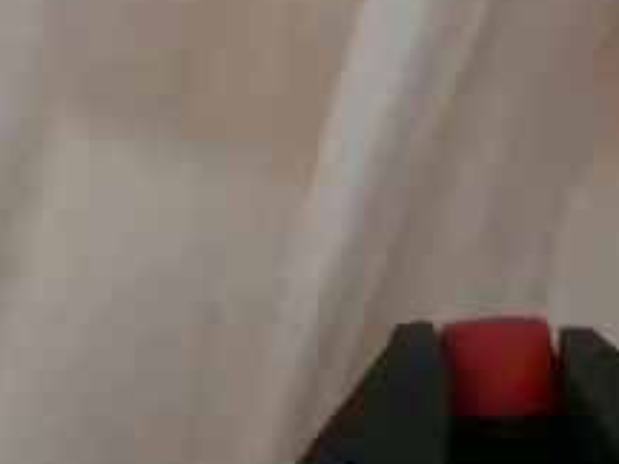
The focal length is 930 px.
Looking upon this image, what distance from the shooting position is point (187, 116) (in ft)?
0.522

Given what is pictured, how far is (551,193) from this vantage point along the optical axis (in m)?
0.157

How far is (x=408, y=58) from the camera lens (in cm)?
16.0

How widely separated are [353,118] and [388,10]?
21 mm

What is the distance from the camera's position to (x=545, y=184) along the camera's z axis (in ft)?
0.516

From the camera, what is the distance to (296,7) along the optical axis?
6.36 inches

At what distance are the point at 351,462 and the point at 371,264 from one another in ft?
0.280

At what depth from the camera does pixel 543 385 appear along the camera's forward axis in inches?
3.63

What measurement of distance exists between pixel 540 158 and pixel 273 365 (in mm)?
57

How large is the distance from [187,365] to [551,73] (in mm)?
80

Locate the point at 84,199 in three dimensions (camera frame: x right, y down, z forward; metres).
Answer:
(-0.036, -0.006, 0.157)

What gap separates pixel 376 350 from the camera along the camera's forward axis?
15.4 cm

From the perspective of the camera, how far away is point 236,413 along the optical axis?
0.500ft

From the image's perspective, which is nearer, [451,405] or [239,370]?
[451,405]

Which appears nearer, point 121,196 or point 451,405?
point 451,405

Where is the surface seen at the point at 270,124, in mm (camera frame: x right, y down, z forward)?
(-6, -18, 159)

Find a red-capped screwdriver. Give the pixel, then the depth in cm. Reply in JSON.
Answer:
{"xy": [494, 373], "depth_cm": 9.3}
